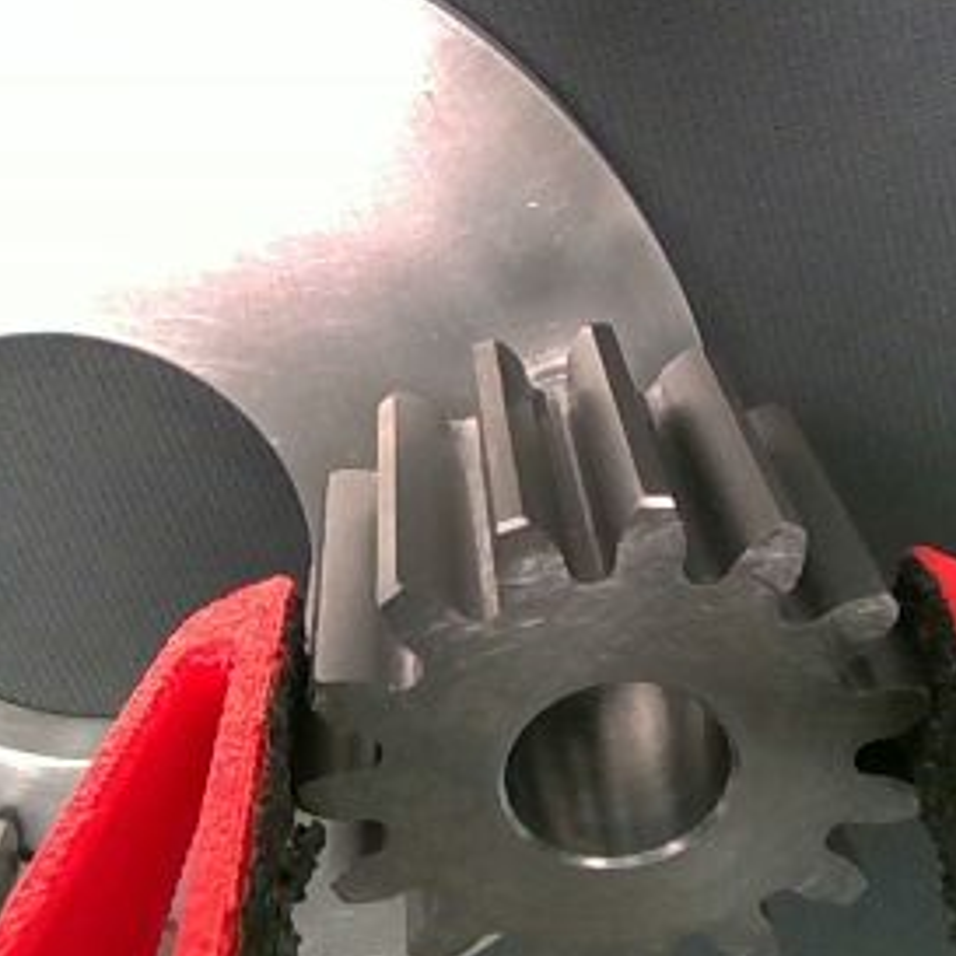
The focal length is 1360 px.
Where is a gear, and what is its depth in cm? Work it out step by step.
Position in the image: (607, 737)
Edge pixels: (313, 642), (911, 672)
Size in the image = sqrt((911 - 313)**2 + (672 - 642)**2) = 599 px
True size ~ 3.8 cm
Distance from the camera = focal length * true size / size in the image = 1360 * 3.8 / 599 = 8.6 cm
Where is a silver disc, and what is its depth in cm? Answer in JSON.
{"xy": [47, 229], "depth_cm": 12.7}
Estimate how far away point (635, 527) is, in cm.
8.0
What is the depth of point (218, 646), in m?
0.09
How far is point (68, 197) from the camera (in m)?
0.13
